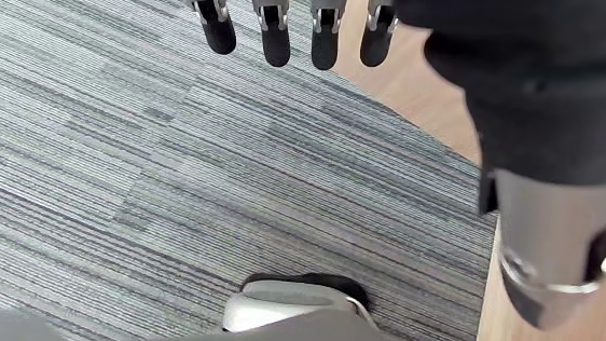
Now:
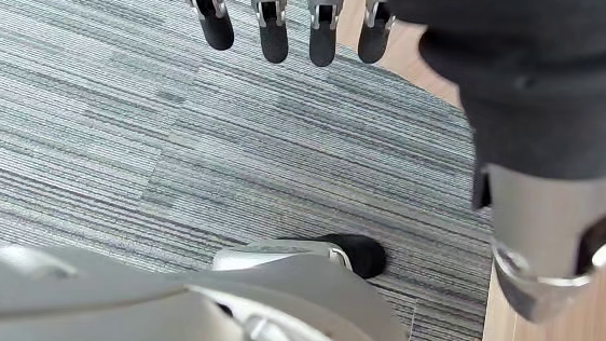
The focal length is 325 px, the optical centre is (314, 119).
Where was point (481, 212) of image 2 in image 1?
[472, 261]
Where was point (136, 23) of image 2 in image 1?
[132, 36]
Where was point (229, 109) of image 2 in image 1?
[217, 131]
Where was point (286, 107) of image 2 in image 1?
[277, 134]
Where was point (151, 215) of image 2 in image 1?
[121, 238]
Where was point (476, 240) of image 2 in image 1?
[464, 291]
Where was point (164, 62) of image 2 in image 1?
[156, 78]
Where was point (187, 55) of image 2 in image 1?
[180, 73]
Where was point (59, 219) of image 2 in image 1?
[24, 234]
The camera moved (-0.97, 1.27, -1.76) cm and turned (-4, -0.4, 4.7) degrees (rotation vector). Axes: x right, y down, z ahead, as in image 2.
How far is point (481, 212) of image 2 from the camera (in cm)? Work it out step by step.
In image 1: (472, 261)
Lens distortion: small
With the camera's turn undone = (472, 261) rotated by (4, 0.4, -4.7) degrees = (481, 222)
Shift in y = 222 - 212 = 10 px
Pixels from centre = 222 - 119 = 103 px
Depth = (focal length × move down - pixels from centre × move ahead) / shift = (325 × 1.27 - 103 × (-1.76)) / 10 = (412.75 - (-181.28)) / 10 = 594.03 / 10 = 59.4 cm
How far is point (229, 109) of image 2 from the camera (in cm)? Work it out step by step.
In image 1: (217, 131)
Lens distortion: small
With the camera's turn undone = (217, 131) rotated by (4, 0.4, -4.7) degrees = (220, 116)
Shift in x = 220 - 229 = -9 px, too small to triangulate
Depth ≈ 57.5 cm
